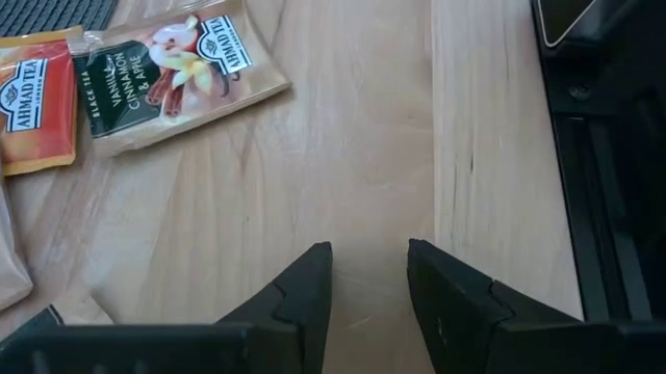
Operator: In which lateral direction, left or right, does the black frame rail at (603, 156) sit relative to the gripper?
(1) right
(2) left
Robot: (1)
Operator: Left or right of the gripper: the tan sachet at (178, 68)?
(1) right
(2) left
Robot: (2)
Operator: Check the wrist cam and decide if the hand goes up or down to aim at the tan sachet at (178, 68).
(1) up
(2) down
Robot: (1)
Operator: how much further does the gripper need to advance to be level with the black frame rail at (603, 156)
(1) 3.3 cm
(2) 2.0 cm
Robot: (2)
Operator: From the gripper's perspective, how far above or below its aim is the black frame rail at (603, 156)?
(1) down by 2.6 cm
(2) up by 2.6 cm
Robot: (2)
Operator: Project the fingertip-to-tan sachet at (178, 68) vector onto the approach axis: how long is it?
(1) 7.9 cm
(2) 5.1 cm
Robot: (2)
